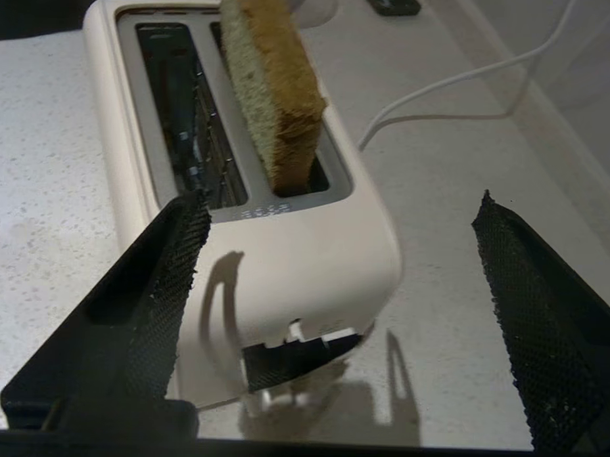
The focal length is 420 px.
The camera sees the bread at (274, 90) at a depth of fifteen centimetres.
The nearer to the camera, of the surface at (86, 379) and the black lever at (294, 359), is the surface at (86, 379).
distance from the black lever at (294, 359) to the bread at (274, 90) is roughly eleven centimetres
